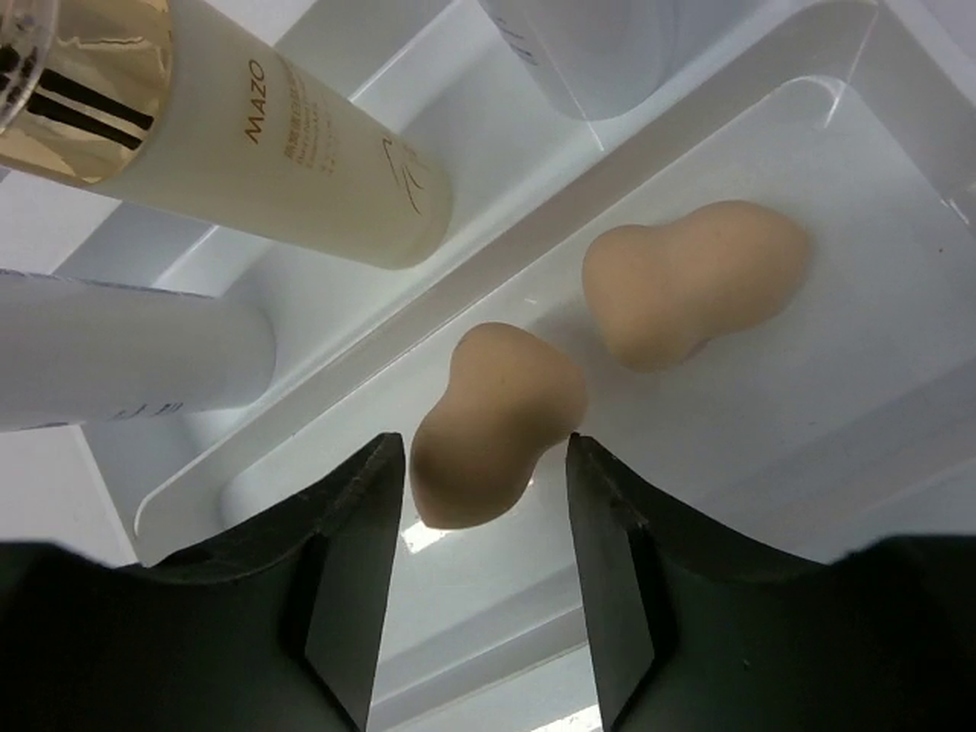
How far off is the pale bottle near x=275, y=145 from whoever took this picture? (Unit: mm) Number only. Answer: 124
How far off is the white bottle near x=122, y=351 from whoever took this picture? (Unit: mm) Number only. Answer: 172
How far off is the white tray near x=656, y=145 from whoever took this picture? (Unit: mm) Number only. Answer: 160
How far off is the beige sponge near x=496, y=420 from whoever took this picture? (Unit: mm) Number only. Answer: 138
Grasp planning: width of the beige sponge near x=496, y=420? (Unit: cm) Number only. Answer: 2.8
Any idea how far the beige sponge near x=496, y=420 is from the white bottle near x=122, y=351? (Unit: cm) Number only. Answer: 11.3
